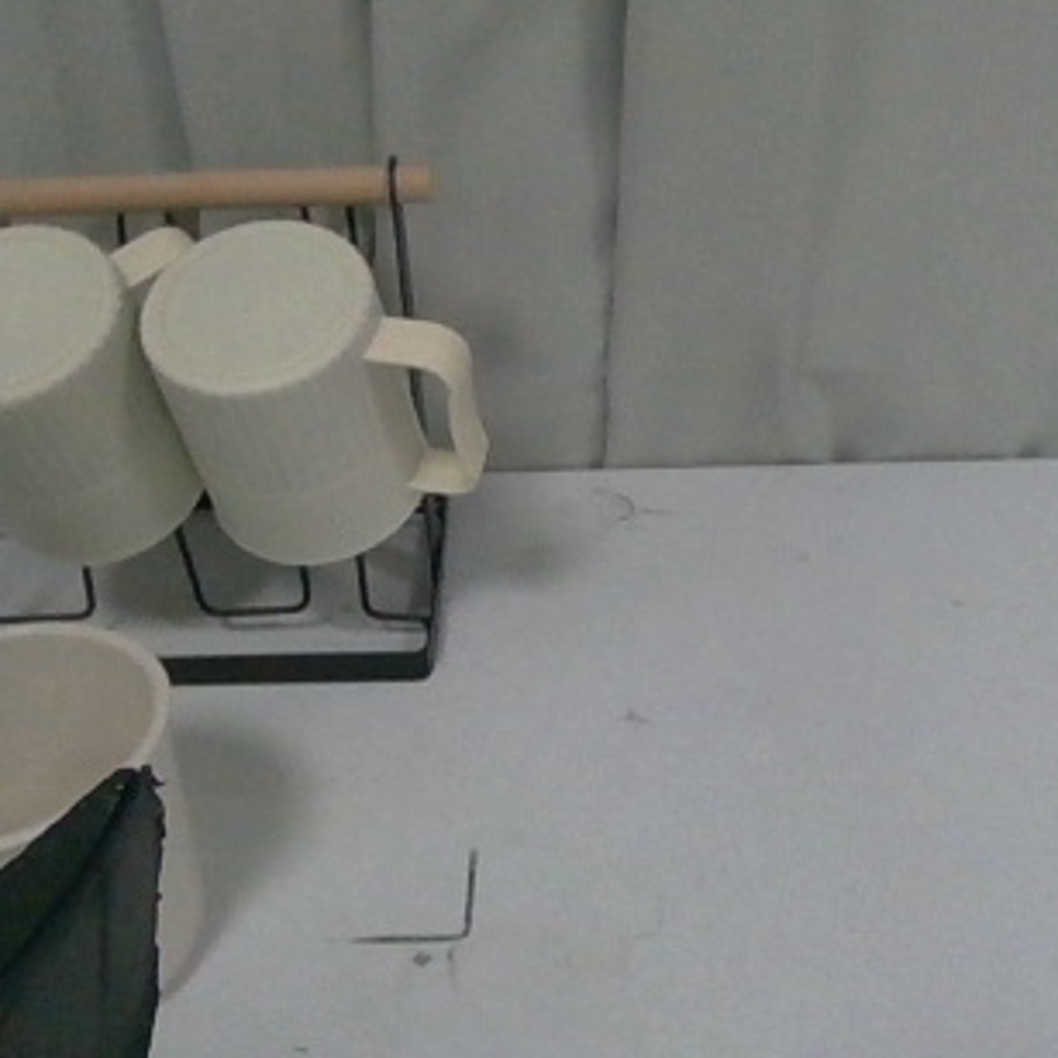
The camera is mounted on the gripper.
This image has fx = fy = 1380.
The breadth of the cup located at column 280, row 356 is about 8.7 cm.
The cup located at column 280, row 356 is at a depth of 41.8 cm.
